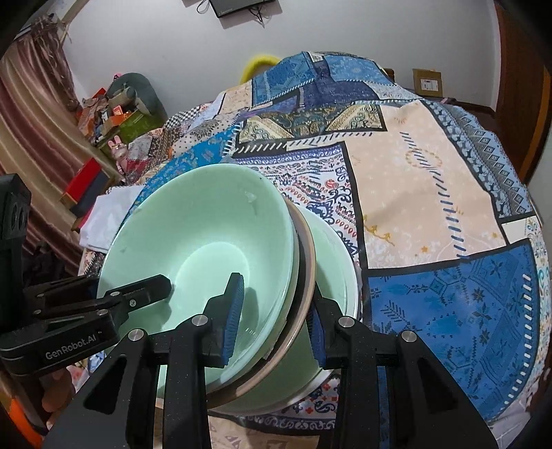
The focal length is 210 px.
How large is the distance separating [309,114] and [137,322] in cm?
36.1

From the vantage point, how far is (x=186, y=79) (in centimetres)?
127.3

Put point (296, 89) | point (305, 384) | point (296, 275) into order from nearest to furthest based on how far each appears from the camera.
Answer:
1. point (296, 275)
2. point (305, 384)
3. point (296, 89)

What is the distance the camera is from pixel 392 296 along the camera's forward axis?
0.476 feet

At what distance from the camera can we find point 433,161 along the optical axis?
200 millimetres

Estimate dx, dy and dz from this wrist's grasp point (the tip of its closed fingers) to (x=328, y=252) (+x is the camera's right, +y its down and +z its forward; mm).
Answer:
(44, -19, 30)

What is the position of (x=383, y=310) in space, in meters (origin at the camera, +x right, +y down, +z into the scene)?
(0.088, 0.063, 0.141)

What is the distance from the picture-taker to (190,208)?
0.516ft

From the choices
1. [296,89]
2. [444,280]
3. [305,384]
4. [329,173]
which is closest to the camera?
[305,384]

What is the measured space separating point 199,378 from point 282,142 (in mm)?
319

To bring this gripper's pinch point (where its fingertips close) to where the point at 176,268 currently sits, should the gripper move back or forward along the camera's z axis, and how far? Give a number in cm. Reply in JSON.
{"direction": "forward", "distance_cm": 3.1}

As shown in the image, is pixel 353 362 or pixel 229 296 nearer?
pixel 353 362

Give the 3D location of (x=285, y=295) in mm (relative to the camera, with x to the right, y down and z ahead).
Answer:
(6, 27, 83)

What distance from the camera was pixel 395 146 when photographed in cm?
23.9

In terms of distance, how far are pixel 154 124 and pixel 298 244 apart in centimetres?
188.2

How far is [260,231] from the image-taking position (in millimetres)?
132

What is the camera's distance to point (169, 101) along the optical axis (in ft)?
4.68

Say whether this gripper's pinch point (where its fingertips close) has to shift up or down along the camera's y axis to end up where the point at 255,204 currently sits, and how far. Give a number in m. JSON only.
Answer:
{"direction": "up", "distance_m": 0.052}

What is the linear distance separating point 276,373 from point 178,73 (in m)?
1.85

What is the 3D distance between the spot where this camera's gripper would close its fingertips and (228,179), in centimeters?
7.7

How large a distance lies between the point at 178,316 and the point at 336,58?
2.694 ft

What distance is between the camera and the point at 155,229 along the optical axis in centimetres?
15.5

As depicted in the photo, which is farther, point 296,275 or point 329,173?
point 329,173

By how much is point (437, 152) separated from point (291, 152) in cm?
21.0

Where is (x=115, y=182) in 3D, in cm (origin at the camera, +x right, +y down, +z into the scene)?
(-88.6, -27.0, 96.3)

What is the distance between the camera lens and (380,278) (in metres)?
0.16

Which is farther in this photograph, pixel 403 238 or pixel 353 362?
pixel 403 238
